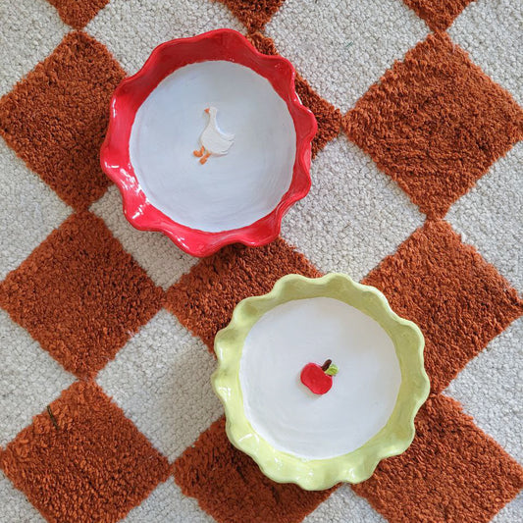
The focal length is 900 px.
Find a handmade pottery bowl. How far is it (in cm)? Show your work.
Pixel: (210, 143)
Edges: (202, 255), (216, 31)
Apparent size = √((216 − 202)² + (255 − 31)²) = 224 px
True size ≈ 17.1 cm
Distance from the camera = focal length × true size / apparent size = 900 × 17.1 / 224 = 68.7 cm
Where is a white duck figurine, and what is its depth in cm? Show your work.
Pixel: (213, 138)
Edges: (202, 164), (215, 107)
Apparent size = √((215 − 202)² + (164 − 107)²) = 58 px
True size ≈ 4.4 cm
Distance from the camera = focal length × true size / apparent size = 900 × 4.4 / 58 = 68.3 cm
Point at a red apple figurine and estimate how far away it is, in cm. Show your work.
Pixel: (319, 376)
Edges: (303, 384), (337, 368)
Apparent size = √((337 − 303)² + (384 − 368)²) = 38 px
True size ≈ 2.8 cm
Distance from the camera = focal length × true size / apparent size = 900 × 2.8 / 38 = 66.3 cm
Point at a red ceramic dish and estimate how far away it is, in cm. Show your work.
Pixel: (139, 94)
Edges: (183, 249), (224, 29)
Apparent size = √((224 − 183)² + (249 − 29)²) = 224 px
True size ≈ 16.8 cm
Distance from the camera = focal length × true size / apparent size = 900 × 16.8 / 224 = 67.5 cm
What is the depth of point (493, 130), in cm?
70.7
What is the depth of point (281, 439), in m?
0.69
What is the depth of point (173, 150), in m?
0.69
